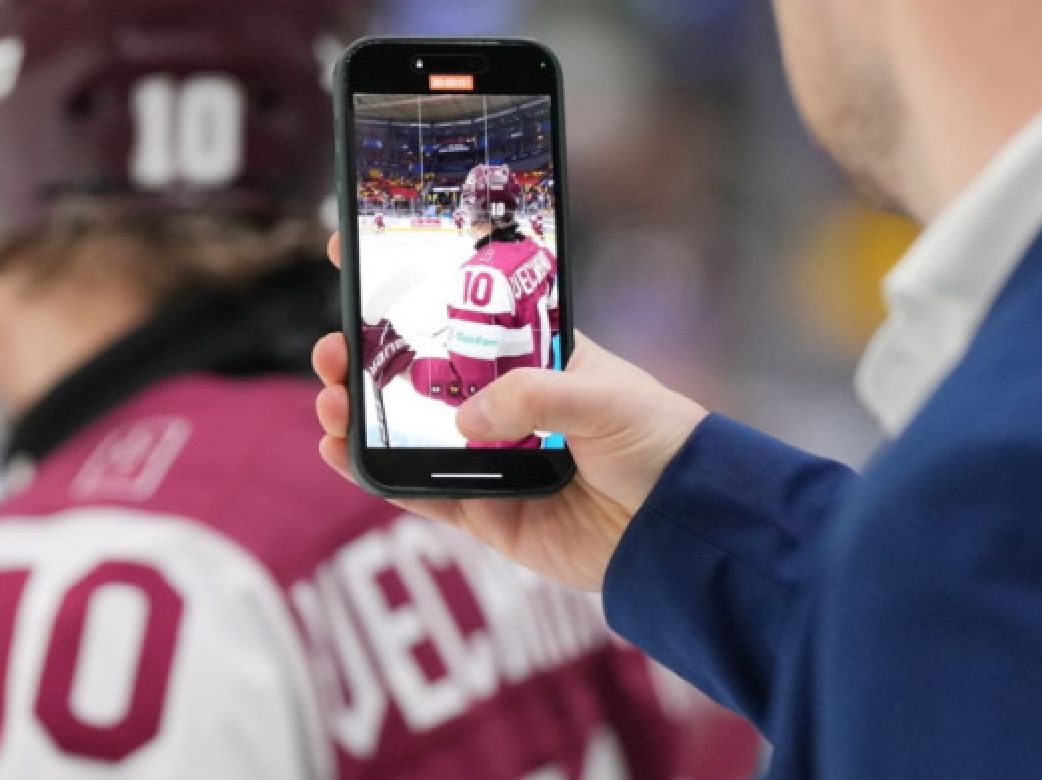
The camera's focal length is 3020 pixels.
closest to lens, the surface at (769,607) or the surface at (144,649) ... the surface at (769,607)
the black phone case located at (354,280) camera depth ... 103.8 cm
the suit sleeve located at (723,559) camera distance ... 99.5 cm
